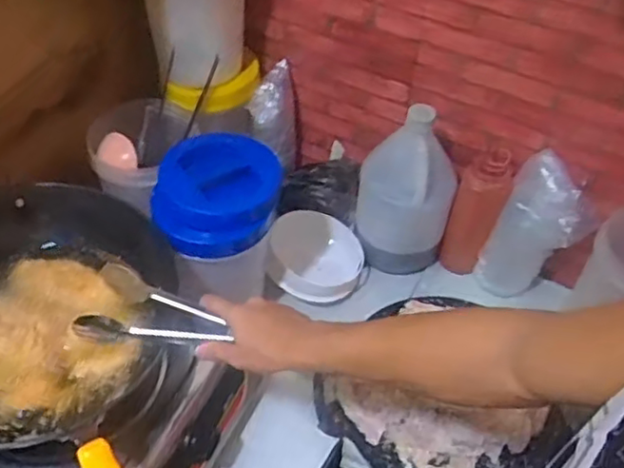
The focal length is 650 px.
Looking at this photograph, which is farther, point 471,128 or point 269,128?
point 269,128

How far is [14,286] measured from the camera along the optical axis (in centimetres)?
84.4

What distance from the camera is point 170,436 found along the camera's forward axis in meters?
0.781

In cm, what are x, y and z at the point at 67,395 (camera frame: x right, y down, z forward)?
(-28.2, 18.5, 75.1)

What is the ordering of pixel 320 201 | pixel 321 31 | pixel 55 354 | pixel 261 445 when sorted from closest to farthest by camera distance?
pixel 55 354 < pixel 261 445 < pixel 321 31 < pixel 320 201

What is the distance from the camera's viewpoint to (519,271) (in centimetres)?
97.2

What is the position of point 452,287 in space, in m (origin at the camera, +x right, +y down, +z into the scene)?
(0.221, 0.085, 1.031)

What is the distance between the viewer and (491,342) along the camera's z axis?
524mm

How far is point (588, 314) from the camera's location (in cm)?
45.8

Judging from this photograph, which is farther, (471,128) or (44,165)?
(44,165)

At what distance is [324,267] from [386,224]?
0.127m

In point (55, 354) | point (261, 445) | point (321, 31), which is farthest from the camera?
point (321, 31)

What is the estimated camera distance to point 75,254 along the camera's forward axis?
900 mm

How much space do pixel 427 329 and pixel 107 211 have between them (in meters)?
0.473

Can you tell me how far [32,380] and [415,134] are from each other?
0.569 m

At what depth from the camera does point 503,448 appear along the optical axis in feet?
2.814

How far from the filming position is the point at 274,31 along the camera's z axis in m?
1.035

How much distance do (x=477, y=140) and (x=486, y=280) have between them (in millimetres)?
221

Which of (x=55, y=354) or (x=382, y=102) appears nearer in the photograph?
(x=55, y=354)

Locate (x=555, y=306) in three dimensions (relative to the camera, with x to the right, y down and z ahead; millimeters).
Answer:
(389, 116, 1044)

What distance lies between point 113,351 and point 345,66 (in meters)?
0.541

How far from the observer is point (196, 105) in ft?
3.273

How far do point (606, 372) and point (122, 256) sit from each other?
63.5 centimetres
